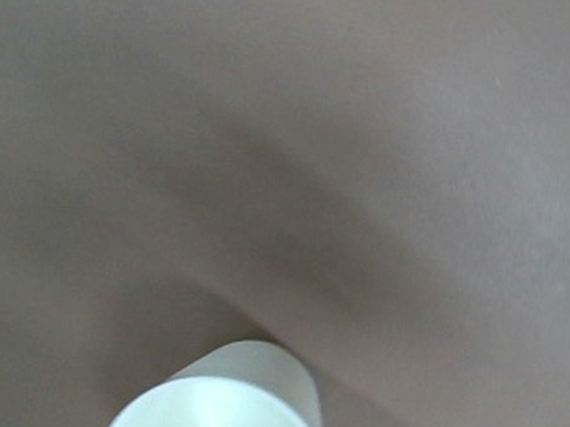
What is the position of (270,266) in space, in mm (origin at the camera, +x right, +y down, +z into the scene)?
(-6, 23, 307)

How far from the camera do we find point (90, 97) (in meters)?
0.316

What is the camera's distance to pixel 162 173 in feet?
1.026

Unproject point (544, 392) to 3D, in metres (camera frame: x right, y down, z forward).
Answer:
(0.110, 0.076, 0.291)

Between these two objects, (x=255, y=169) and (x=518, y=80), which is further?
(x=255, y=169)

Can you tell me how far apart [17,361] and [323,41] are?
0.193m

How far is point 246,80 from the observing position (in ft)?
0.998

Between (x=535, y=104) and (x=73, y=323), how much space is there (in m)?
0.218

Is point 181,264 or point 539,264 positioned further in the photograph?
point 181,264

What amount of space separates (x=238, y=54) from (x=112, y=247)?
0.323ft

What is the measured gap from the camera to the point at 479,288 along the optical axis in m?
0.293

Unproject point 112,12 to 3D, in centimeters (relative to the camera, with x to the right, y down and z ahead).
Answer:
(-7.1, -8.3, 31.2)

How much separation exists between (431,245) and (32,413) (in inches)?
7.56

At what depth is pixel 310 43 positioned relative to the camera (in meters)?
0.299

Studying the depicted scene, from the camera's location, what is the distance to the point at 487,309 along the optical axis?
0.960ft

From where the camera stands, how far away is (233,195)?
30.8 cm

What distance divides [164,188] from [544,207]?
0.523 feet

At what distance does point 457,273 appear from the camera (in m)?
0.294

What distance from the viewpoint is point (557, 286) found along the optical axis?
28.7cm

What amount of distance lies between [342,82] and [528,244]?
10.2 cm
